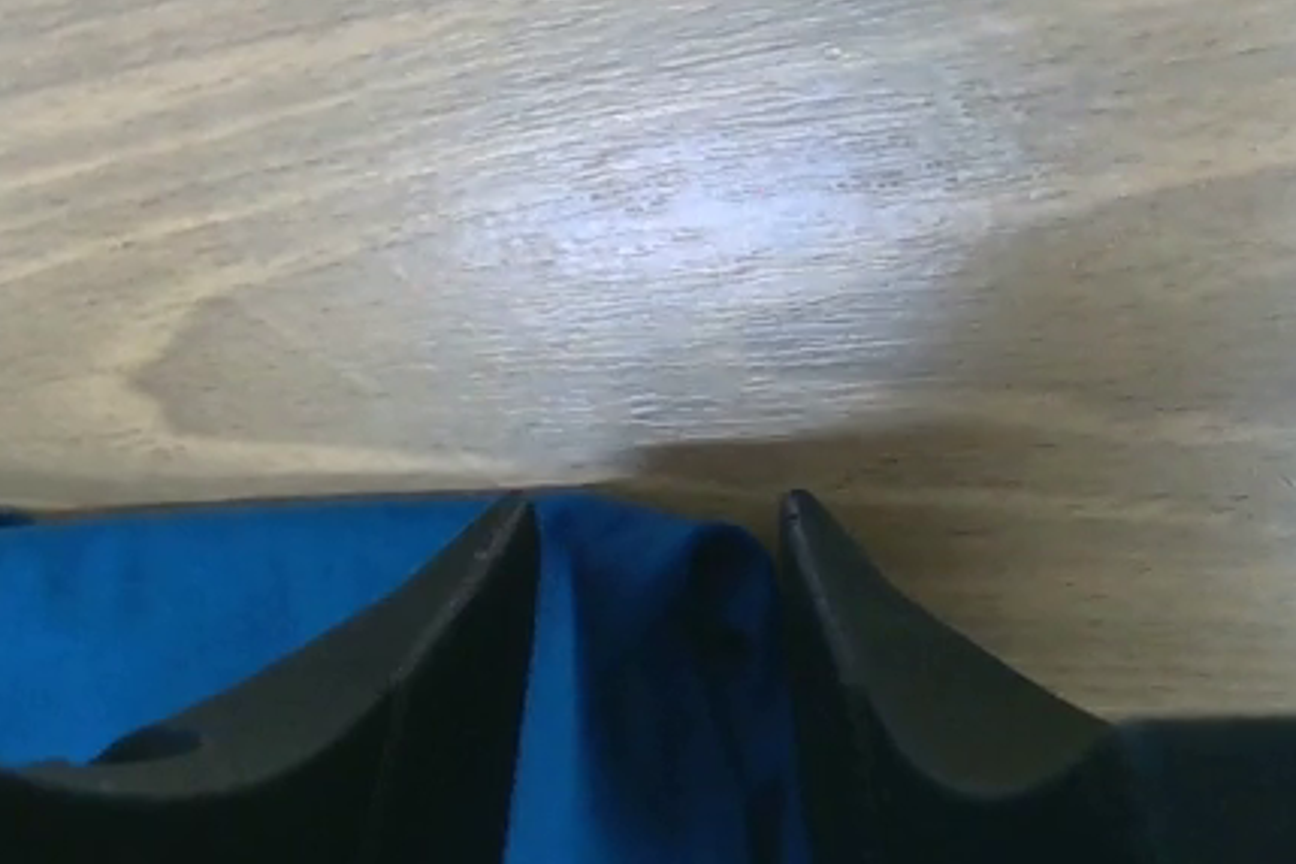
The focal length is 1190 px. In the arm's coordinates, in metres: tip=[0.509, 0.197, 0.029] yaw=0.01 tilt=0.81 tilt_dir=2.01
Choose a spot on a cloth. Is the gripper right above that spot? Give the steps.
Cloth: pixel (28, 617)
Spot straight below the gripper: (670, 508)
Gap right in the picture ≈ -0.108 m
Gap up in the picture ≈ -0.026 m
Picture right, in the arm's axes = (cos(yaw), sin(yaw)) = (cos(0.01), sin(0.01)) = (1.000, 0.010)
Picture up, in the arm's axes = (-sin(yaw), cos(yaw)) = (-0.010, 1.000)
Move = gap right * picture right + gap up * picture up = -0.108 * (1.000, 0.010) + (-0.026) * (-0.010, 1.000) = (-0.108, -0.027) m
New position = tip + move = (0.509, 0.197) + (-0.108, -0.027) = (0.401, 0.170) m
Length of the move = sqrt((-0.108)^2 + (-0.027)^2) = 0.111 m
Lined up (within 0.02 m)? 0.111 >= 0.02, so no
